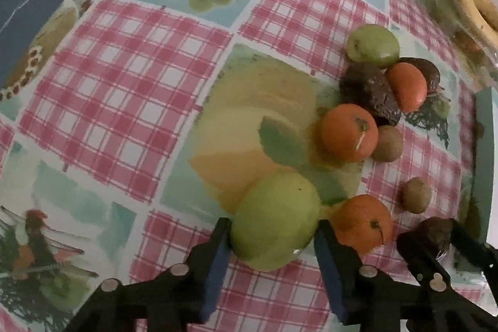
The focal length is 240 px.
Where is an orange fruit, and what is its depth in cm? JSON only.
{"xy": [348, 128], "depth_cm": 12.7}
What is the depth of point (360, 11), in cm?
19.5
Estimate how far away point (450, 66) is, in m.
0.224
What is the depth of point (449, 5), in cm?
21.6
